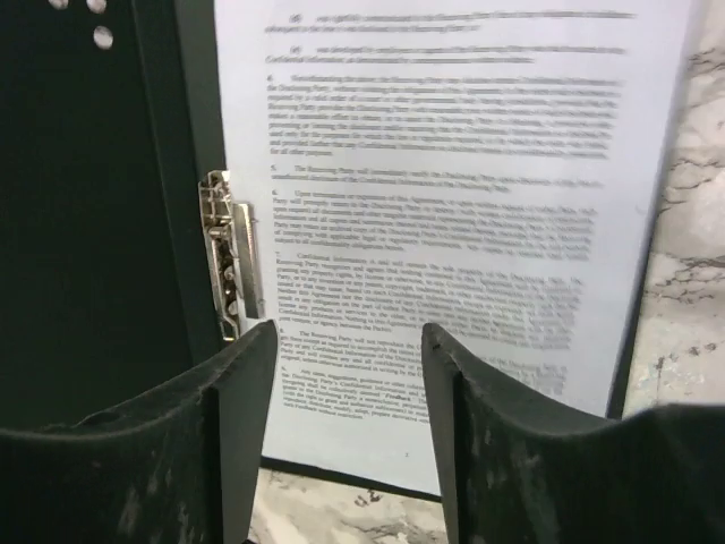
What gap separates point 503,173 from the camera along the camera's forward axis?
9.09 inches

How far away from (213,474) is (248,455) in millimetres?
27

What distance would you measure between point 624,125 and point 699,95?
1.21 inches

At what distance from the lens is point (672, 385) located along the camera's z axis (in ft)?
0.74

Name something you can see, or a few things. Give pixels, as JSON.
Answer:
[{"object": "silver metal clip", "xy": [232, 272]}]

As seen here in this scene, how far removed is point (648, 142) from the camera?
0.21 metres

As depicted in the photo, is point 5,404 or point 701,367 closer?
point 701,367

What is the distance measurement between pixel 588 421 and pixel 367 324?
0.21 m

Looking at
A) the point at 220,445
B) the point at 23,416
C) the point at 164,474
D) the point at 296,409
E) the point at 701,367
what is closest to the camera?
the point at 164,474

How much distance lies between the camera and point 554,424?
66 mm

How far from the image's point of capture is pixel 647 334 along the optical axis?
22.4 centimetres

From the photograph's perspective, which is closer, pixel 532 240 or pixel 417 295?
pixel 532 240

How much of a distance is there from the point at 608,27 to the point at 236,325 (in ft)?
0.88

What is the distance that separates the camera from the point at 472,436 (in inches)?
3.18

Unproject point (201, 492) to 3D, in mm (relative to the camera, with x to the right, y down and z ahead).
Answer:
(-31, 41, 83)

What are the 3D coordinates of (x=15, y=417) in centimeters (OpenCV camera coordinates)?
(-31.1, 12.6, 38.8)

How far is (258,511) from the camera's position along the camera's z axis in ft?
1.12

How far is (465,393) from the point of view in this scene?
0.09 metres
